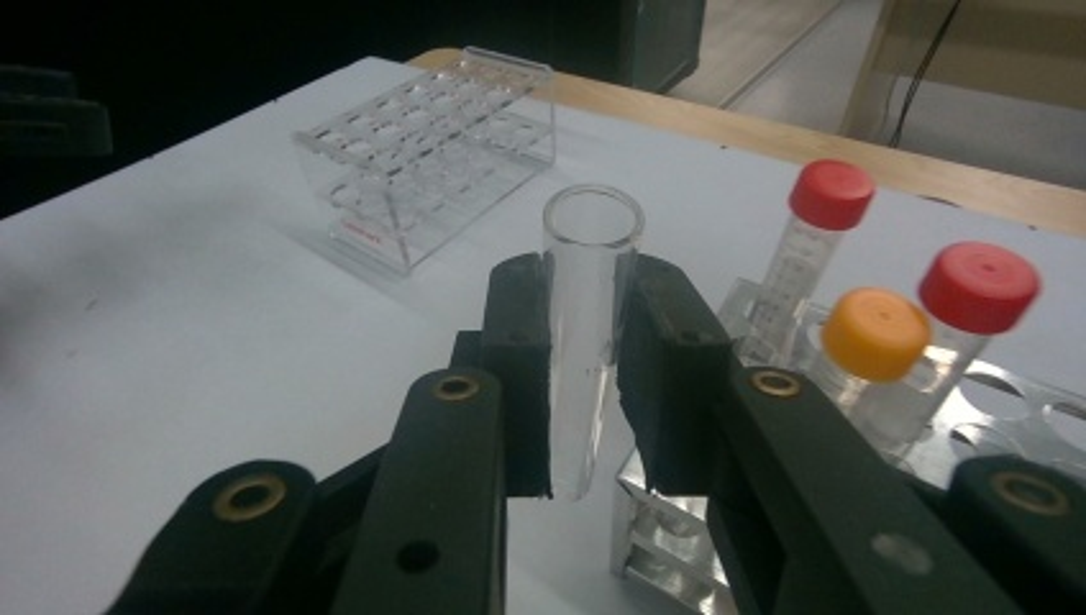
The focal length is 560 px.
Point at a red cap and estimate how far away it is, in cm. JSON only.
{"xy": [982, 283], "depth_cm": 12.3}
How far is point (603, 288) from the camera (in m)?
0.089
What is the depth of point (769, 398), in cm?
7.2
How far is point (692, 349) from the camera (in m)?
0.077
